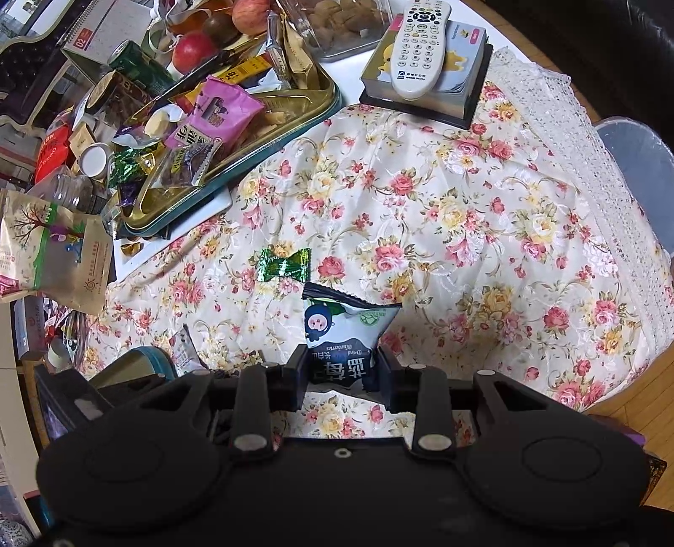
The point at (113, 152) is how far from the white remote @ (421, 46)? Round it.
41cm.

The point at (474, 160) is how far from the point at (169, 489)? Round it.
31cm.

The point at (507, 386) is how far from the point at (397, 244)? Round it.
21cm.

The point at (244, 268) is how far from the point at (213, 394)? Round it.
25cm.

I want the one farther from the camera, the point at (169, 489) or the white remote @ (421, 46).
The white remote @ (421, 46).

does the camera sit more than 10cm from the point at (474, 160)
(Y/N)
Y.

